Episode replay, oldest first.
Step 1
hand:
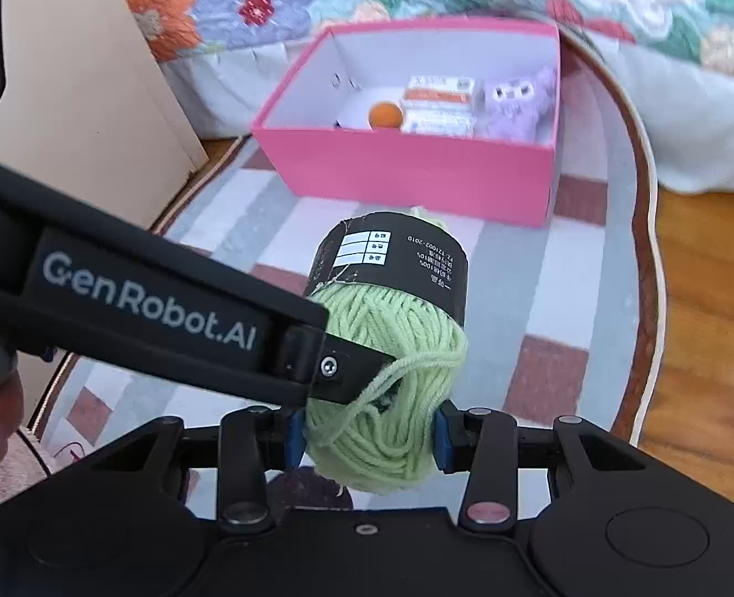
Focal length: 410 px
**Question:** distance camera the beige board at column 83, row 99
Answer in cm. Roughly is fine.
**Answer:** 35

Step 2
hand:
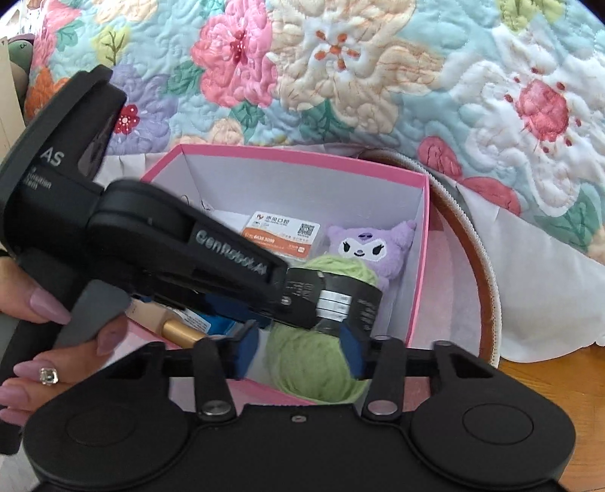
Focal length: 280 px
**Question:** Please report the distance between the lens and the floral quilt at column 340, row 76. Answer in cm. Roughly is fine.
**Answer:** 20

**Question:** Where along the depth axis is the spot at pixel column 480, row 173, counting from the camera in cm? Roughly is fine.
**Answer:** 18

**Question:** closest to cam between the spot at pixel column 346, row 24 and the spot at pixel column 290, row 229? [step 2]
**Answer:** spot at pixel column 346, row 24

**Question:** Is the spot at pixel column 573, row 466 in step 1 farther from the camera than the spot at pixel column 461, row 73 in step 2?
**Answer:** No

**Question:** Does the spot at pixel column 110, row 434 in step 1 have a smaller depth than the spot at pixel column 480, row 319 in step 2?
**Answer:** No

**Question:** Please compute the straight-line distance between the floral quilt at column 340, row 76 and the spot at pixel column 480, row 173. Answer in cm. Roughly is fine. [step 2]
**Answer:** 13

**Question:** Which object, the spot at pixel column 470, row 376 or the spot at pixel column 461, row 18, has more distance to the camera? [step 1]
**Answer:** spot at pixel column 461, row 18

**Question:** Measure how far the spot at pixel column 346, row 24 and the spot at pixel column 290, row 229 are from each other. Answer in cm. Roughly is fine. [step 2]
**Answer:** 21

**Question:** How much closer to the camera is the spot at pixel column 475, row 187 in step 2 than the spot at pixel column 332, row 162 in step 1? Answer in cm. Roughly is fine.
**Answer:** 19

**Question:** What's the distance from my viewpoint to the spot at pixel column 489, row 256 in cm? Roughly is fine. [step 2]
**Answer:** 21

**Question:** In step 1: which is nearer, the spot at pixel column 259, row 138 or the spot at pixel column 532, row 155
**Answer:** spot at pixel column 532, row 155

